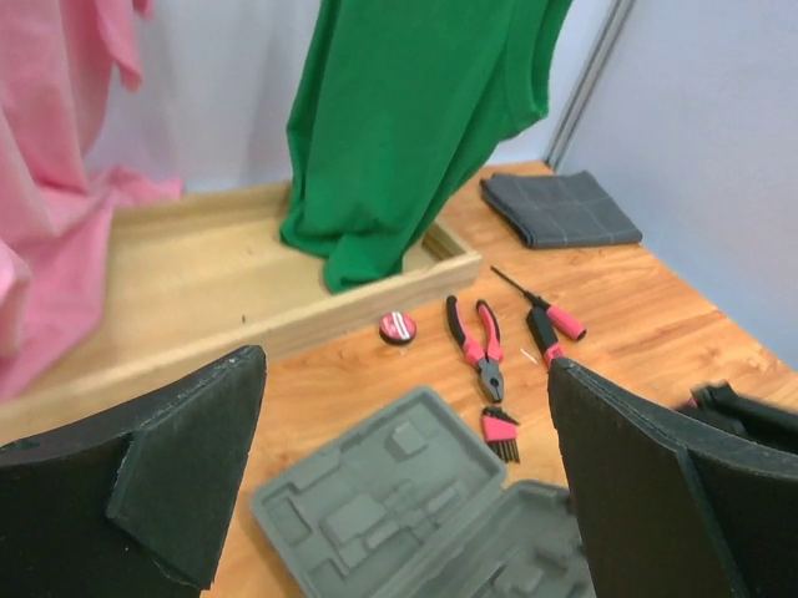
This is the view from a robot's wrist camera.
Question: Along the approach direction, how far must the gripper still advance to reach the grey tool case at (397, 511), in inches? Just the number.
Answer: 1.9

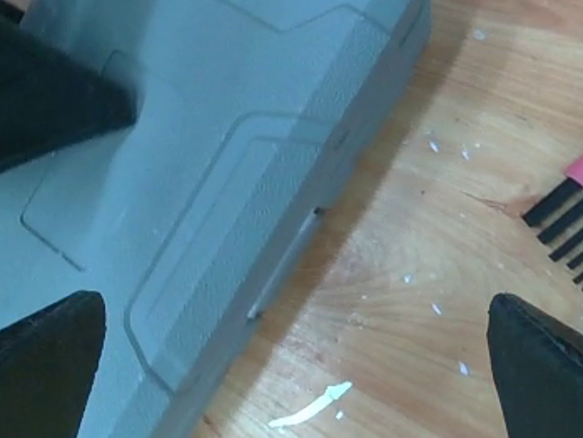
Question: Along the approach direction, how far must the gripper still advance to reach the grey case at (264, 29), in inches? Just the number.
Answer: 3.3

